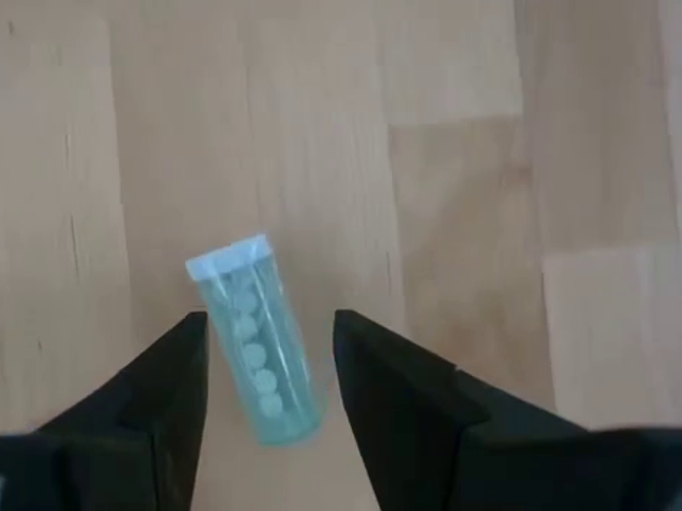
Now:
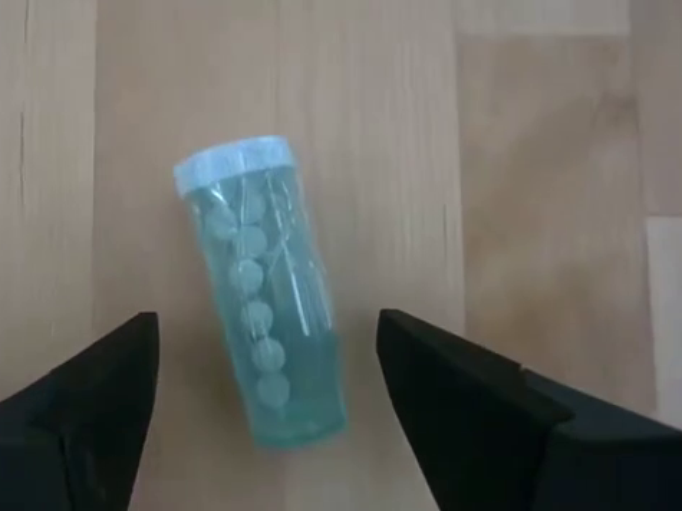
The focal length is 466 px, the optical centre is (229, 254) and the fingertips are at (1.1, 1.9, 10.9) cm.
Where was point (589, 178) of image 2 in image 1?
[497, 229]
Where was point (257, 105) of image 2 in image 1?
[242, 200]
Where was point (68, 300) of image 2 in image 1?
[118, 348]
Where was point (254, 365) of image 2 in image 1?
[255, 389]
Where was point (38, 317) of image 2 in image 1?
[99, 363]
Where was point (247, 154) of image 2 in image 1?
[238, 255]
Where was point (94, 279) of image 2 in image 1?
[134, 333]
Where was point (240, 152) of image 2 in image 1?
[232, 254]
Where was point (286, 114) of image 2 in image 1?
[264, 203]
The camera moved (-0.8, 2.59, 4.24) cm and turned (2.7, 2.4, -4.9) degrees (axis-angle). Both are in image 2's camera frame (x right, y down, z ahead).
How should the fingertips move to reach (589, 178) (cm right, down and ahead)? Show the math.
Same point in image 1: (497, 229)
Lens distortion: small
Corrected for the turn = (497, 229) rotated by (-2.7, -2.4, 4.9) degrees = (472, 273)
Parallax in x = 472 − 589 = -117 px
Pixels from centre = 472 − 229 = 243 px
Depth = (focal length × move right − pixels from centre × move ahead) / parallax = (466 × (-0.8) − 243 × 4.24) / (-117) = (-372.8 − 1030.32) / (-117) = -1403.12 / (-117) = 12.0 cm
Right of the camera = (x − centre x) × depth / focal length = (589 − 229) × 12.0 / 466 = 9.3 cm
Down from the camera = (y − centre y) × depth / focal length = (178 − 254) × 12.0 / 466 = -2.0 cm
From the fingertips = (right, down, depth) − fingertips = (9.3, -2.0, 12.0) − (1.1, 1.9, 10.9) = (8.2, -3.9, 1.1) cm
Between the fingers? no
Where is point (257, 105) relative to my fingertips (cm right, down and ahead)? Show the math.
Same point in image 1: (242, 200)
Lens distortion: small
Corrected for the turn = (242, 200) rotated by (-2.7, -2.4, 4.9) degrees = (226, 223)
Parallax in y = 223 − 105 = 118 px
Pixels from centre = 223 − 254 = -31 px
Depth = (focal length × move down − pixels from centre × move ahead) / parallax = (466 × 2.59 − (-31) × 4.24) / 118 = (1206.94 − (-131.44)) / 118 = 1338.38 / 118 = 11.3 cm
Right of the camera = (x − centre x) × depth / focal length = (257 − 229) × 11.3 / 466 = 0.7 cm
Down from the camera = (y − centre y) × depth / focal length = (105 − 254) × 11.3 / 466 = -3.6 cm
From the fingertips = (right, down, depth) − fingertips = (0.7, -3.6, 11.3) − (1.1, 1.9, 10.9) = (-0.4, -5.5, 0.4) cm
Between the fingers? no
